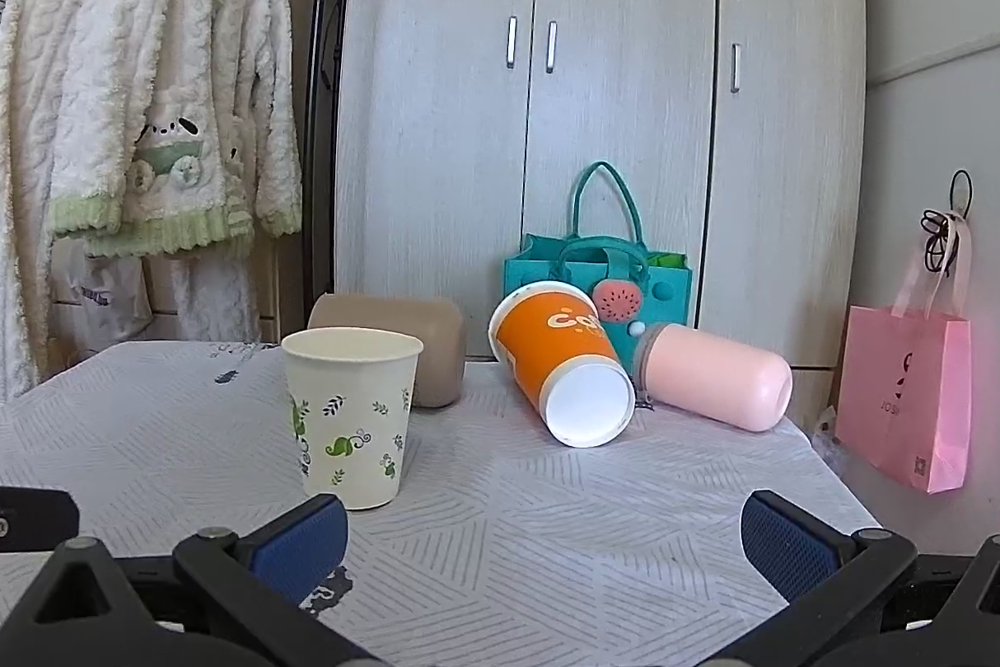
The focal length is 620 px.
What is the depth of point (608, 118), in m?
1.065
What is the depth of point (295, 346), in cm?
29.4
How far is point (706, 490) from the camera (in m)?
0.341
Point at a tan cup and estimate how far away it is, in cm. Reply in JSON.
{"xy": [439, 355], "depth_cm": 40.4}
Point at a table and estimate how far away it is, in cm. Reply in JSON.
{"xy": [148, 412], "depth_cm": 37.0}
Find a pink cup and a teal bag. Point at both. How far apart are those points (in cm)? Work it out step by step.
Pink cup: pixel (717, 379), depth ≈ 42.8 cm
Teal bag: pixel (601, 272), depth ≈ 93.7 cm
Difference across the image ≈ 15.2 cm
Depth difference = 93.7 - 42.8 = 50.9 cm
Straight-line distance = sqrt(difference across the image^2 + depth difference^2) = sqrt(15.2^2 + 50.9^2) = 53.1 cm
